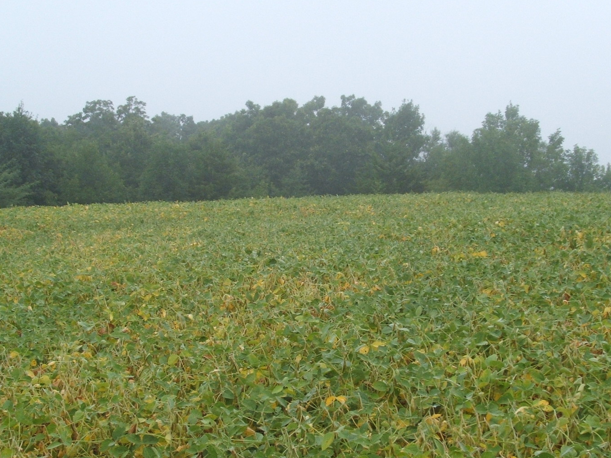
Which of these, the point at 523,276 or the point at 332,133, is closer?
the point at 523,276

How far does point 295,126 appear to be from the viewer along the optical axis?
186ft

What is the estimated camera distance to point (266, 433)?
9.17 feet

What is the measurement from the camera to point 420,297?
186 inches

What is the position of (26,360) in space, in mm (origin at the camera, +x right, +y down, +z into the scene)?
(-1943, 914, 4233)

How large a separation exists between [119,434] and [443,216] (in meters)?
8.31

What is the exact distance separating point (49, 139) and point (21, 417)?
152 feet

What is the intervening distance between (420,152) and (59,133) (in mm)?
35602

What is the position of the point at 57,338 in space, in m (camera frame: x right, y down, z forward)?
(-1.92, 0.85, 4.73)

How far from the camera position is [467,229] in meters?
8.16

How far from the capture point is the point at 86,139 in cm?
4832

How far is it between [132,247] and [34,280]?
2.57m

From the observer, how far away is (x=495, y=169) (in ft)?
153

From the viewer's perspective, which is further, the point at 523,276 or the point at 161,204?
the point at 161,204

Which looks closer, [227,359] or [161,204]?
[227,359]

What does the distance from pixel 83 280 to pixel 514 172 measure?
4411 centimetres

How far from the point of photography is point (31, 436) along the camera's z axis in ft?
10.2

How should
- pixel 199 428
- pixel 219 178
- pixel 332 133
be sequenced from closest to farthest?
1. pixel 199 428
2. pixel 219 178
3. pixel 332 133

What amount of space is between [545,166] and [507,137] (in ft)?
13.6

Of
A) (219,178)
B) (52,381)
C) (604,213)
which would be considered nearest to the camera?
(52,381)

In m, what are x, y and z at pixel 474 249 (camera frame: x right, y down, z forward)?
(1.74, 0.22, 6.46)

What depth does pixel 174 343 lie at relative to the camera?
167 inches

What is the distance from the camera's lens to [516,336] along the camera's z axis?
362 centimetres
